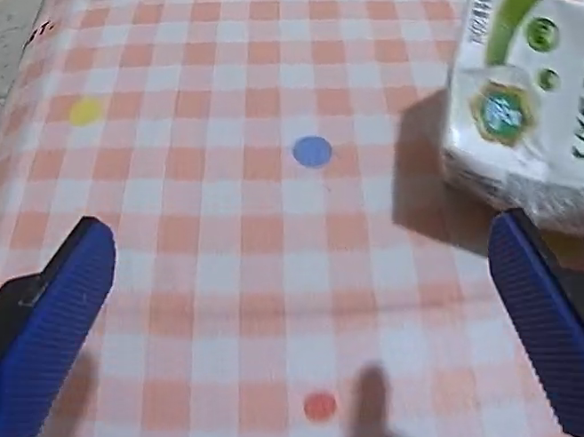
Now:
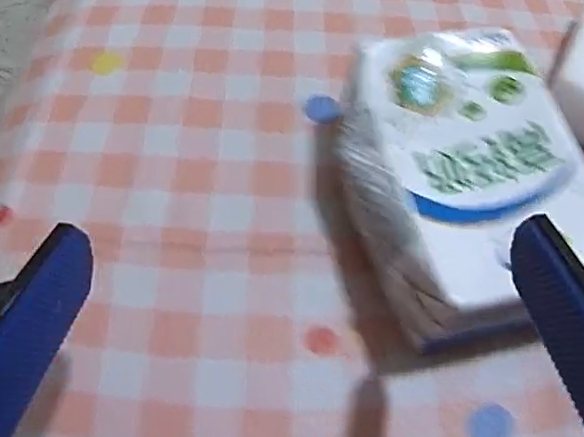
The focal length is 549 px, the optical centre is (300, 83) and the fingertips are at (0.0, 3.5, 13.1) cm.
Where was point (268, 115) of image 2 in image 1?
[256, 155]
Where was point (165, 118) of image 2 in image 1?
[147, 170]
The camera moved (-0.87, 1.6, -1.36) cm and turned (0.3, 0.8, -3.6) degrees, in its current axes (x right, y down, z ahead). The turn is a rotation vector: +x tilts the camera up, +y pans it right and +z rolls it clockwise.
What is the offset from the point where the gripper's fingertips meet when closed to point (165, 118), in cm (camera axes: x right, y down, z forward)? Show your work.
In image 1: (147, 170)
Lens distortion: small
Corrected for the turn = (147, 170) rotated by (-0.3, -0.8, 3.6) degrees = (133, 163)
Shift in y = 163 − 118 = 45 px
Pixels from centre = 163 − 83 = 80 px
Depth = (focal length × move down − pixels from centre × move ahead) ÷ shift = (549 × 1.6 − 80 × (-1.36)) ÷ 45 = (878.4 − (-108.8)) ÷ 45 = 987.2 ÷ 45 = 21.9 cm
Right of the camera = (x − centre x) × depth ÷ focal length = (165 − 300) × 21.9 ÷ 549 = -5.4 cm
Down from the camera = (y − centre y) × depth ÷ focal length = (118 − 83) × 21.9 ÷ 549 = 1.4 cm
From the fingertips = (right, down, depth) − fingertips = (-5.4, 1.4, 21.9) − (0.0, 3.5, 13.1) = (-5.4, -2.1, 8.8) cm
Between the fingers? no
